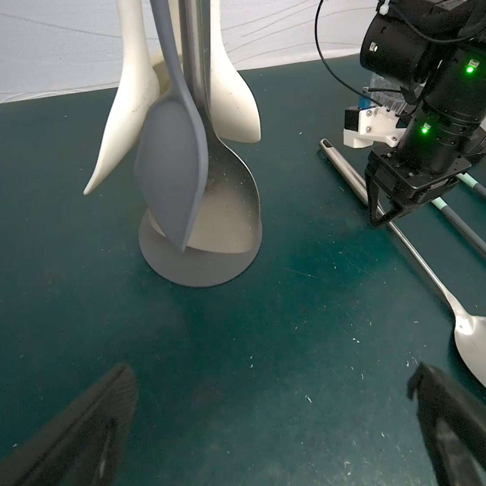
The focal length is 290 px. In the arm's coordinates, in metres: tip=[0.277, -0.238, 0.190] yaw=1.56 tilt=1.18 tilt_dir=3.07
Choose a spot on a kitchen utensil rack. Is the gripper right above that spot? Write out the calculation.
Kitchen utensil rack: at (197, 269)
Going straight down, the gripper lands at: (241, 440)
Gap right in the image ≈ -0.056 m
Gap up in the image ≈ 0.136 m
Image right, in the arm's axes = (cos(yaw), sin(yaw)) = (cos(1.56), sin(1.56)) = (0.011, 1.000)
Image up, in the arm's axes = (-sin(yaw), cos(yaw)) = (-1.000, 0.011)
Move = gap right × image right + gap up × image up = -0.056 × (0.011, 1.000) + 0.136 × (-1.000, 0.011) = (-0.137, -0.055) m
Goal = tip + move = (0.277, -0.238) + (-0.137, -0.055) = (0.140, -0.293) m
Distance to move = √((-0.137)² + (-0.055)²) = 0.148 m
Lined up (within 0.02 m)? 0.148 ≥ 0.02, so no
